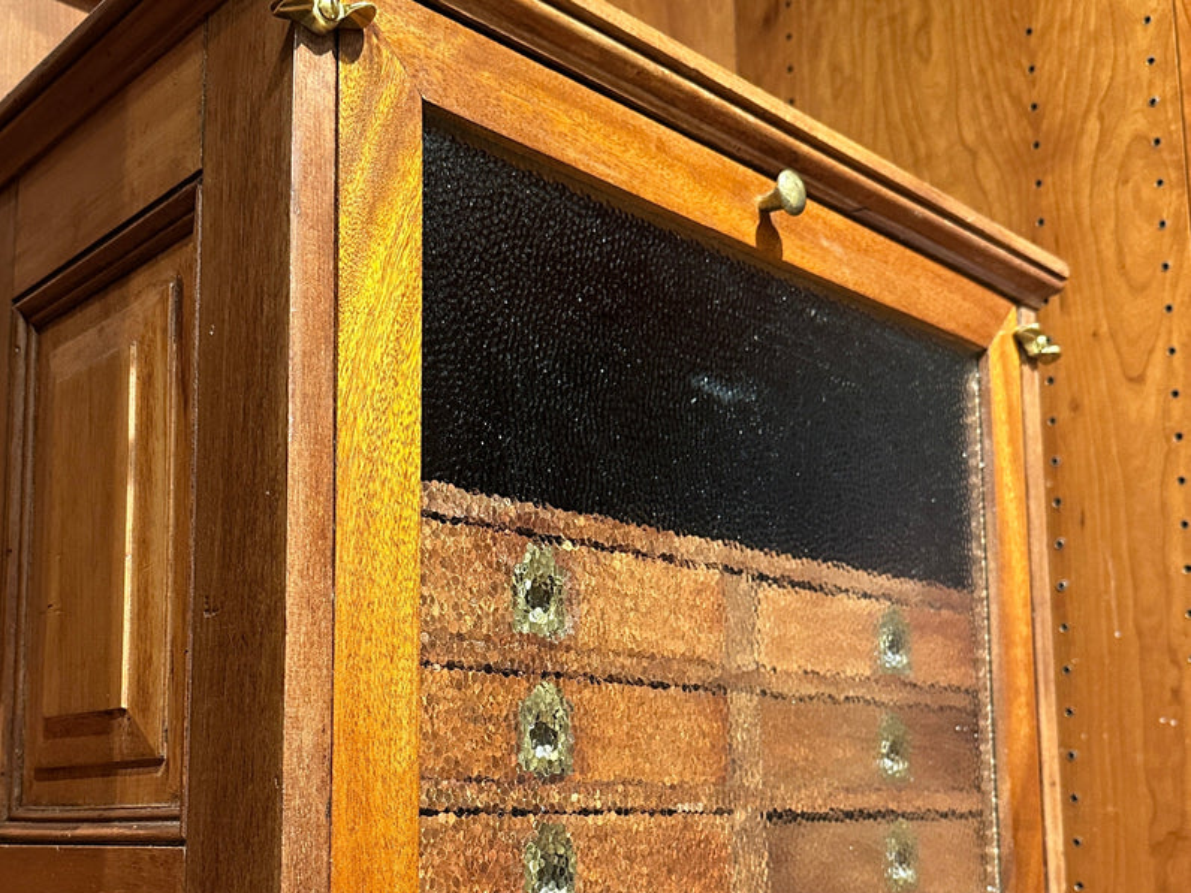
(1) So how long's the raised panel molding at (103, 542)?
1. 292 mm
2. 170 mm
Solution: 1. 292 mm
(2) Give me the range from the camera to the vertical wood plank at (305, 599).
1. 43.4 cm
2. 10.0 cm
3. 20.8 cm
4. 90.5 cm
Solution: 4. 90.5 cm
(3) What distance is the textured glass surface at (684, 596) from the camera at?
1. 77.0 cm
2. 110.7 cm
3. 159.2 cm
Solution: 2. 110.7 cm
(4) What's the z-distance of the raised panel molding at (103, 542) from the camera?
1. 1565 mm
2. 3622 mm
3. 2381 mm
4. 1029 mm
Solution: 4. 1029 mm
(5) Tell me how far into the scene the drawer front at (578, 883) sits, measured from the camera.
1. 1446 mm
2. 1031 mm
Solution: 2. 1031 mm
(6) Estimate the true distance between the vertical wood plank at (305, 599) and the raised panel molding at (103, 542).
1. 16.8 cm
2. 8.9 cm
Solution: 1. 16.8 cm
